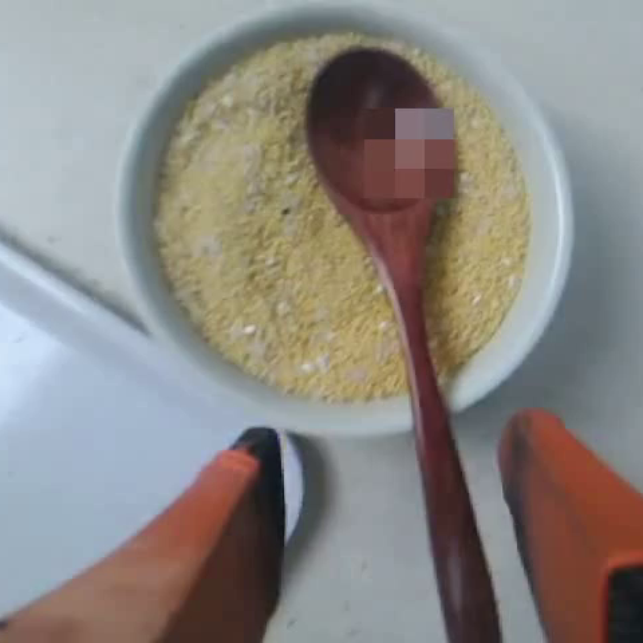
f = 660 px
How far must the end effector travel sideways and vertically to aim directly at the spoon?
Left: 1.1 cm and up: 6.1 cm.
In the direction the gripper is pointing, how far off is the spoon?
~9.8 cm.
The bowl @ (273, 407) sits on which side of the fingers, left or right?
Left.
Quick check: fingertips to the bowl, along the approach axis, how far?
~5.7 cm.
